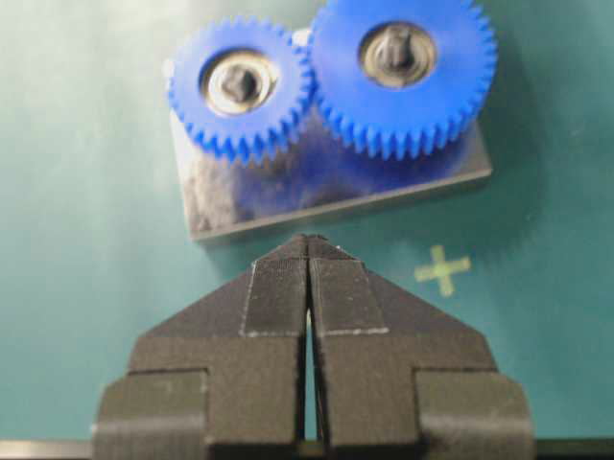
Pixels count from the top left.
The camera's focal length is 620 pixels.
Q: Point x=350, y=445 or the dark grey plate seen at x=326, y=193, farther from camera?
1. the dark grey plate seen at x=326, y=193
2. point x=350, y=445
A: 1.
Q: Which is closer: the larger blue gear seen at x=401, y=71, the teal table seen at x=77, y=288?
1. the larger blue gear
2. the teal table
A: 1.
Q: distance from the larger blue gear seen at x=401, y=71 to the dark grey plate seen at x=326, y=193?
1. 10.7cm
2. 17.9cm
3. 6.5cm
4. 29.8cm
A: 3.
Q: Any idea how far the shaft seen at x=238, y=84 is from the teal table seen at x=77, y=288?
1. 21.1cm
2. 13.8cm
A: 2.
Q: distance camera the shaft seen at x=238, y=84
1. 13.7cm
2. 25.8cm
A: 2.
Q: Depth reading at point x=43, y=145?
1. 19.3cm
2. 33.9cm
A: 2.
Q: For this image, determine the depth of point x=55, y=413.
1. 17.6cm
2. 30.3cm
3. 52.1cm
A: 2.
